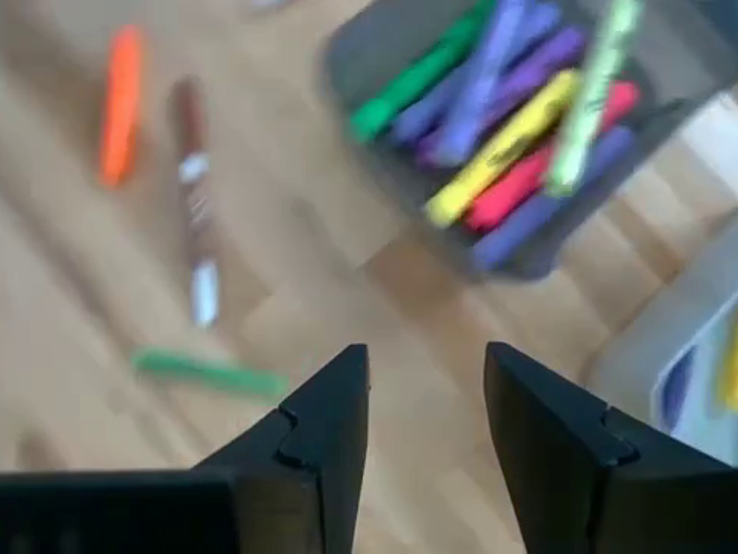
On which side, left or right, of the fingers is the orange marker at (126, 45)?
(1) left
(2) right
1

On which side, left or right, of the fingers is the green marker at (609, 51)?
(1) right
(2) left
1

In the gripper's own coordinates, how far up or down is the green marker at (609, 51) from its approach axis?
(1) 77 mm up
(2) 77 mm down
1

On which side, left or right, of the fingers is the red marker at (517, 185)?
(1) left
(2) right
2

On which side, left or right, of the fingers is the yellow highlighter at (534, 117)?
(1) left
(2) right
2

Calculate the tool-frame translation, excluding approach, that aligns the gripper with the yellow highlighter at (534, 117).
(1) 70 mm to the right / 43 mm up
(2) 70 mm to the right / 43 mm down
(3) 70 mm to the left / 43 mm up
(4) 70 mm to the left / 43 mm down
1

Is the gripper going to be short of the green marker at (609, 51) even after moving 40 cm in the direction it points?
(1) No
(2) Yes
1

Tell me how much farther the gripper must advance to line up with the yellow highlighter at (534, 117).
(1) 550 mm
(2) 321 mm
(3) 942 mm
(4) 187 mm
4

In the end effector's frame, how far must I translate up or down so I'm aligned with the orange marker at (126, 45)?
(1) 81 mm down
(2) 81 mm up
2

